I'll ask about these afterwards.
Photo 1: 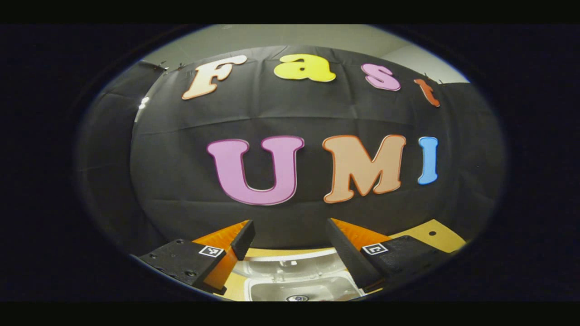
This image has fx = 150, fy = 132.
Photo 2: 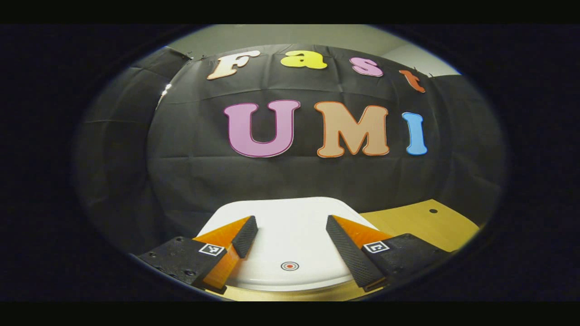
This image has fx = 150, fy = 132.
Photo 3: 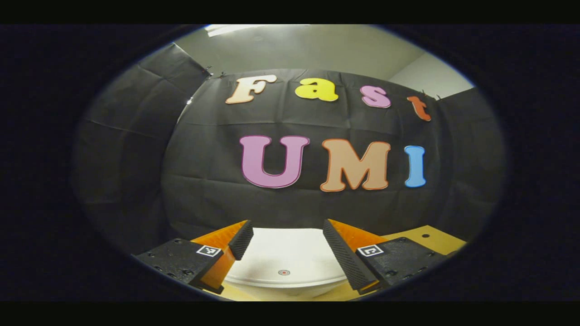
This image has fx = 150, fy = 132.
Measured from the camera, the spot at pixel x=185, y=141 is 62.1cm away.
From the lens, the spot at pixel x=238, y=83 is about 75.2cm away.
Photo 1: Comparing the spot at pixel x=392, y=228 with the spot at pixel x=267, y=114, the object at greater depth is the spot at pixel x=392, y=228.
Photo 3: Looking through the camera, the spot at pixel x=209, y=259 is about 5.6cm away.
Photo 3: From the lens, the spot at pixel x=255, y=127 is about 64.6cm away.
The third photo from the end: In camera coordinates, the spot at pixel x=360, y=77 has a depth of 42.9cm.
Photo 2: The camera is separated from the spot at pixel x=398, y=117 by 50.7cm.
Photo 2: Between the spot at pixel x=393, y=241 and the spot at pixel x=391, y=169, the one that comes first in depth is the spot at pixel x=393, y=241.
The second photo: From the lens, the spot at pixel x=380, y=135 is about 53.3cm away.
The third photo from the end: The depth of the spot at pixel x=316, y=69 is 44.1cm.
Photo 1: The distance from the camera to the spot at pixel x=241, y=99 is 43.7cm.
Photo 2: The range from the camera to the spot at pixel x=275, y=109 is 53.4cm.
